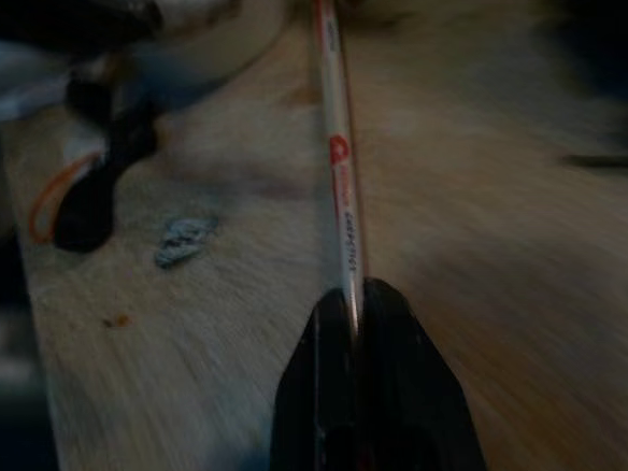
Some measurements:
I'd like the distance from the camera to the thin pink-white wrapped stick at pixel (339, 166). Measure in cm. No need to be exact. 12
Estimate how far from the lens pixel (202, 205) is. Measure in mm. 144
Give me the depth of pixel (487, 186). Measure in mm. 116
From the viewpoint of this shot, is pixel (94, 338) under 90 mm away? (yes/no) No
